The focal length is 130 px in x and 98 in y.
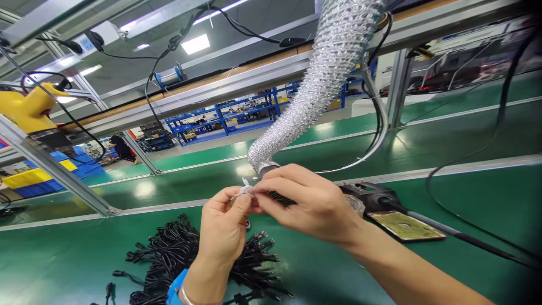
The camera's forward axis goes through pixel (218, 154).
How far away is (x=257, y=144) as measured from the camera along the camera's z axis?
1.395 feet

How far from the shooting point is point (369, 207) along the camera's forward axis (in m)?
0.32

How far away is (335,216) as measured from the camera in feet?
0.39

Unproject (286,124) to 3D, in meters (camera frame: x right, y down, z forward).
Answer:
(0.171, -0.099, 0.337)

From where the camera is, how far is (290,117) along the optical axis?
1.061 ft

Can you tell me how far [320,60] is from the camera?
246 millimetres

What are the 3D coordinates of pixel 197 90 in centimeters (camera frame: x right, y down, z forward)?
(-5.2, -21.7, 34.4)

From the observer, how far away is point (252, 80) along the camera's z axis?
0.33 metres

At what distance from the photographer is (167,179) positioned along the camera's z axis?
105.6cm

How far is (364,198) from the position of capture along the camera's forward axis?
0.32 metres

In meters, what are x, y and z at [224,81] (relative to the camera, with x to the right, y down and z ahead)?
(0.015, -0.239, 0.333)

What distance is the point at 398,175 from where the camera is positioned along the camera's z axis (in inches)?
16.89
